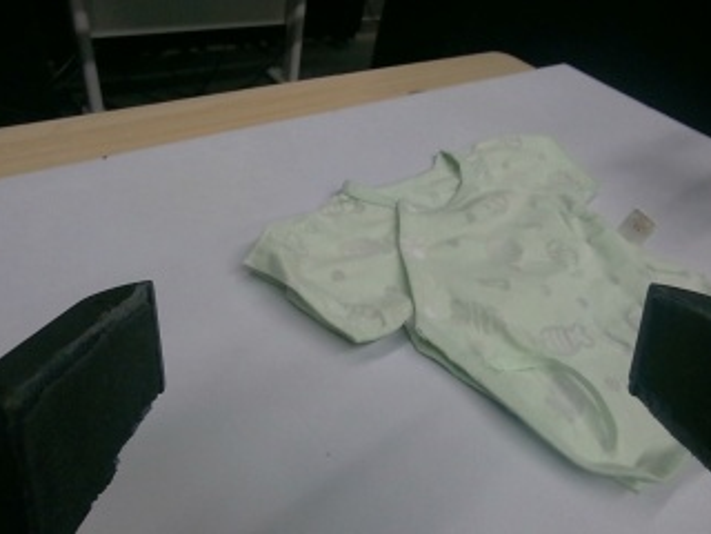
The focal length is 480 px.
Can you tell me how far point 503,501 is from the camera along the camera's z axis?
0.682 feet

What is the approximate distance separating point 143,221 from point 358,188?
0.142m

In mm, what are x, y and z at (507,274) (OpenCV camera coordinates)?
(95, 5, 301)

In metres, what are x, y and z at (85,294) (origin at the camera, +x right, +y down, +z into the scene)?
(-0.138, 0.014, 0.245)

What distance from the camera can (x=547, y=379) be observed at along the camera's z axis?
25.8cm

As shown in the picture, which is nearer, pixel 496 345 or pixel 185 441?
pixel 185 441

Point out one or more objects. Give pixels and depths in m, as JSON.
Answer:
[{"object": "shirt", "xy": [483, 290], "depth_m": 0.286}]

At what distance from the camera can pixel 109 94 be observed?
1.669m

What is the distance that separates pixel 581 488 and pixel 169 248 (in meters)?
0.246

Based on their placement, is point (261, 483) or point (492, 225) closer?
point (261, 483)

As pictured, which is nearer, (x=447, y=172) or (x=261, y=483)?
(x=261, y=483)

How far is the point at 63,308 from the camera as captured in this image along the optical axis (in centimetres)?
23.6

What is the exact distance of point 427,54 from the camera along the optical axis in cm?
141.2

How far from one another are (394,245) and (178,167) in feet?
0.521

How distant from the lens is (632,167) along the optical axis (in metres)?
0.462

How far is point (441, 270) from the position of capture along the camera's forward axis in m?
0.293

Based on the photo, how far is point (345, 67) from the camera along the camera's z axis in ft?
7.105

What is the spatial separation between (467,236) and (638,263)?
13.3 cm
